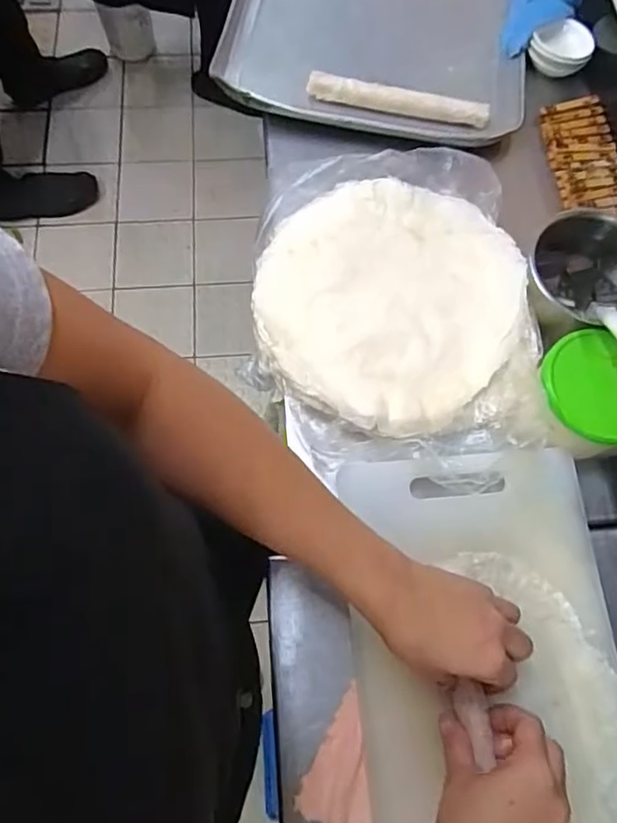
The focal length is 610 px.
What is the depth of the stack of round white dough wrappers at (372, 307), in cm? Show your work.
Edge pixels: (252, 307), (526, 307)
Real size ≈ 25.9 cm
Size in pixels = 526 - 252 = 274 px
Depth = focal length * real size / size in pixels = 610 * 25.9 / 274 = 57.7 cm
